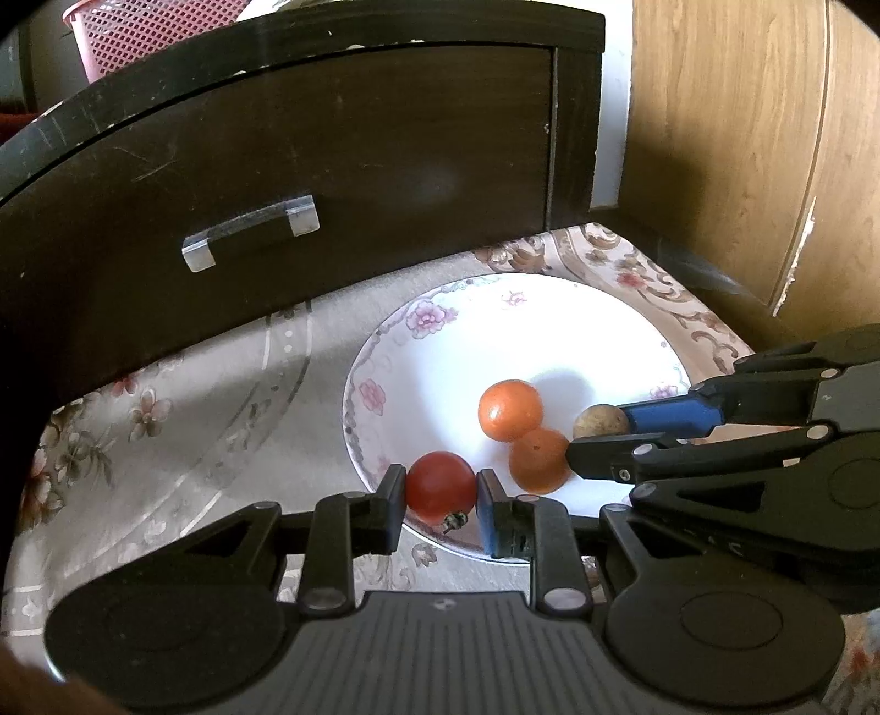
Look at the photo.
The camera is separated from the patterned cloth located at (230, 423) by 0.237 metres.
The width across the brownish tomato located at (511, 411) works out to 0.032 metres.
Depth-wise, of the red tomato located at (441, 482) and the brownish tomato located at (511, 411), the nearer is the red tomato.
